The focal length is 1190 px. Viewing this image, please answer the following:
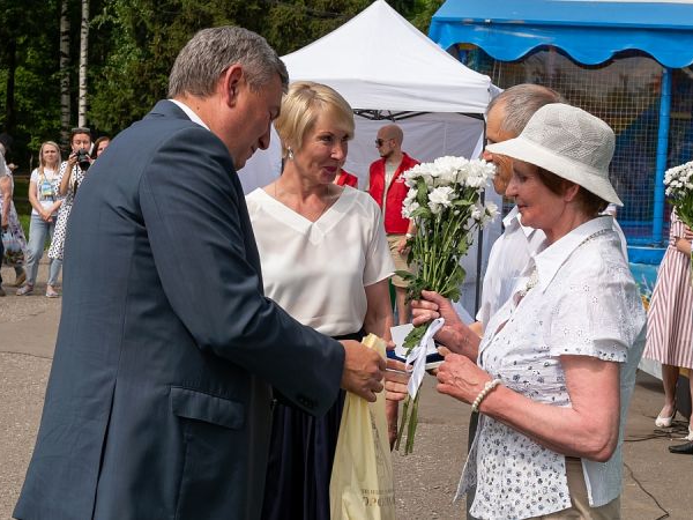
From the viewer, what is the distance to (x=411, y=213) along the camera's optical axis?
137 inches

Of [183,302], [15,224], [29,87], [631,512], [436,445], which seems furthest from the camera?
[29,87]

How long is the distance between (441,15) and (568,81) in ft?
4.34

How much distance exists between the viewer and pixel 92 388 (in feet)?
8.33

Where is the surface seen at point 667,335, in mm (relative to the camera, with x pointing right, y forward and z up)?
(2177, 8150, -514)

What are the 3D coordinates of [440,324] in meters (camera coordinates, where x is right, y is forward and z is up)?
(0.26, 3.35, -0.18)

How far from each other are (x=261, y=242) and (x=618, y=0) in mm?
7705

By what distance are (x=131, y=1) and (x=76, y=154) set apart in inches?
760

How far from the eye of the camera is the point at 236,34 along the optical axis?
2.83 meters

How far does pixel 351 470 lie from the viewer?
3429mm

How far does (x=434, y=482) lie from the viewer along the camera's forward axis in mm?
6383

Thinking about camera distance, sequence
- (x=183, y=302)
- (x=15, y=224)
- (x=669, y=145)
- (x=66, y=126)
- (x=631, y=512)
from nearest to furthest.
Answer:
(x=183, y=302)
(x=631, y=512)
(x=669, y=145)
(x=15, y=224)
(x=66, y=126)

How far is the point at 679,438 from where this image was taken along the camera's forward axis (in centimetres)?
779

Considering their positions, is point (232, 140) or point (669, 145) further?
point (669, 145)

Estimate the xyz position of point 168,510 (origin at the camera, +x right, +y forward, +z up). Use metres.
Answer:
(-0.38, 2.55, -0.54)

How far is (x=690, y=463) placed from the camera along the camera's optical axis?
7.12m

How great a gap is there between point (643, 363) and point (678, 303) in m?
1.07

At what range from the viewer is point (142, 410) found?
2507mm

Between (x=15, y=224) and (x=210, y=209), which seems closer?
(x=210, y=209)

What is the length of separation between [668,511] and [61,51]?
1288 inches

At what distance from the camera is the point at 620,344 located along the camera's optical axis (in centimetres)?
266

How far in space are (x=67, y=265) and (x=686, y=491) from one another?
473 centimetres

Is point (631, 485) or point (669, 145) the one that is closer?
point (631, 485)
